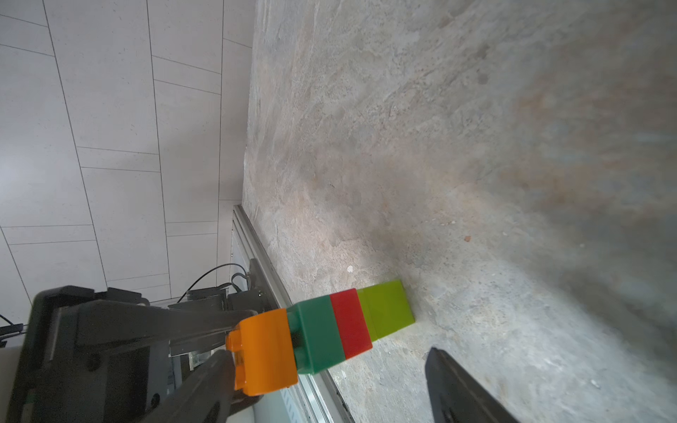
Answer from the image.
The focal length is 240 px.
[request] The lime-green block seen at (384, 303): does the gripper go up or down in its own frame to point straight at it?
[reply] Down.
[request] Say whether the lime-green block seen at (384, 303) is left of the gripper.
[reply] No.
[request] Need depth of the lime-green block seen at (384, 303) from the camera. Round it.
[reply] About 17 cm.
